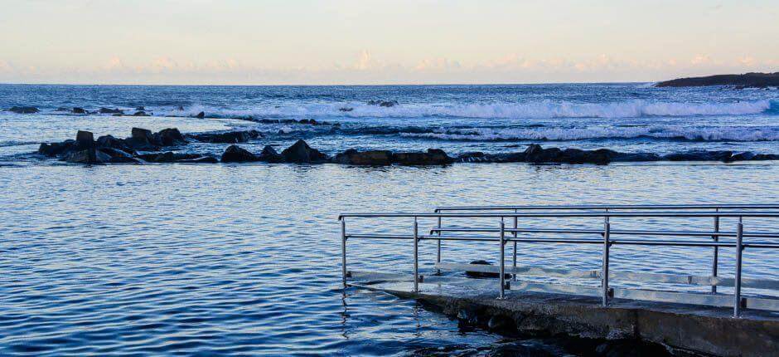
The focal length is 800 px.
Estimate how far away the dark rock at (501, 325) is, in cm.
856.2
